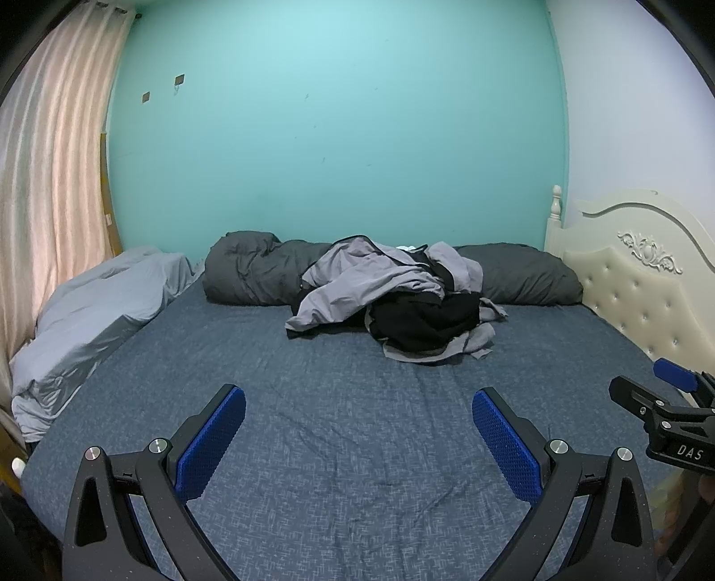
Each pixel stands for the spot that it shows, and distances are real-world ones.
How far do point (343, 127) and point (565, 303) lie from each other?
1.37 meters

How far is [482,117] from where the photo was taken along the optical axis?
1105 millimetres

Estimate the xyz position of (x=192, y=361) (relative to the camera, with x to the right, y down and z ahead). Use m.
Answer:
(-0.502, 0.180, 0.711)

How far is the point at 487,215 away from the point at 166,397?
1597 mm

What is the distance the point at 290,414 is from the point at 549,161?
1.78 m

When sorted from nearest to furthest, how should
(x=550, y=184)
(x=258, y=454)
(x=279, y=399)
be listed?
1. (x=258, y=454)
2. (x=279, y=399)
3. (x=550, y=184)

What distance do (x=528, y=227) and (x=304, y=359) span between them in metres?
1.42

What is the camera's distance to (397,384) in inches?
27.22

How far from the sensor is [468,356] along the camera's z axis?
799mm

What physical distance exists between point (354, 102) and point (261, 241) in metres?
0.82

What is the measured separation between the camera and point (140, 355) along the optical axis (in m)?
0.69

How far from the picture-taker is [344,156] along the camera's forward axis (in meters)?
1.21

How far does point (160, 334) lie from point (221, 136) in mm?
1039

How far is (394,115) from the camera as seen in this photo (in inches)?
44.18

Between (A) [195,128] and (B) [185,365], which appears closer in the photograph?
(B) [185,365]

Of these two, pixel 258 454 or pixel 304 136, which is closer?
pixel 258 454

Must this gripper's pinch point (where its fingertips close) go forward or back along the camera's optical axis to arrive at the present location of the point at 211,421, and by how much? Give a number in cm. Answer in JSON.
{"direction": "back", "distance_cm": 5.2}

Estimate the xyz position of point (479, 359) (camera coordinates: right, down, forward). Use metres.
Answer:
(0.376, 0.177, 0.781)

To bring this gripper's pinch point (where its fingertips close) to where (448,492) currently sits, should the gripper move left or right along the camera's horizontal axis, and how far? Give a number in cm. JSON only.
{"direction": "right", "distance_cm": 17.2}

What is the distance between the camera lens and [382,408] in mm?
611

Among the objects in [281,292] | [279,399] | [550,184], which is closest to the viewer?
[279,399]

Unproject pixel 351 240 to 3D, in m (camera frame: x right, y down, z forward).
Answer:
(-0.024, -0.229, 1.003)

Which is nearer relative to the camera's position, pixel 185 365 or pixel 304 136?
pixel 185 365

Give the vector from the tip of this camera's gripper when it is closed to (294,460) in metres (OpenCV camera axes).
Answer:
(-0.126, 0.276, 0.338)

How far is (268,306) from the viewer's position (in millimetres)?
1050

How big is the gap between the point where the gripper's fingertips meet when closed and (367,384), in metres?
0.59

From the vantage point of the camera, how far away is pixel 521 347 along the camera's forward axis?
826 millimetres
